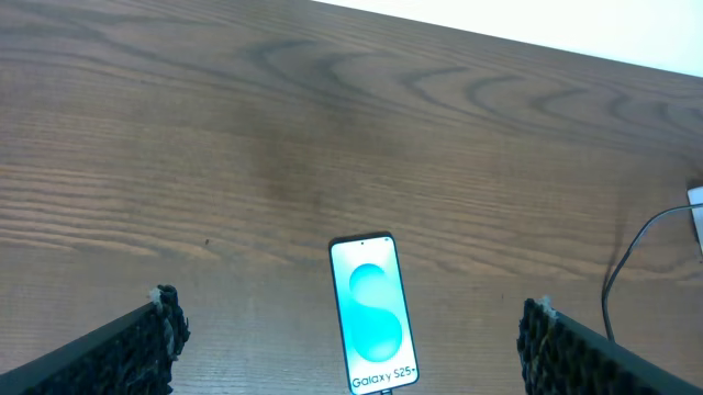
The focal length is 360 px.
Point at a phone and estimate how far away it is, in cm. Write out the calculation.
Location: (371, 306)
Edge pixels: (338, 317), (406, 307)
Size in pixels = √((406 - 338)² + (317 - 307)²) = 69 px
Actual size ≈ 7.5 cm
Distance from the camera = focal length · actual size / size in pixels = 360 · 7.5 / 69 = 39.1 cm
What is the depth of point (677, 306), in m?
0.47
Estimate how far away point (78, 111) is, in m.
0.38
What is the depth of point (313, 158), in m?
0.42
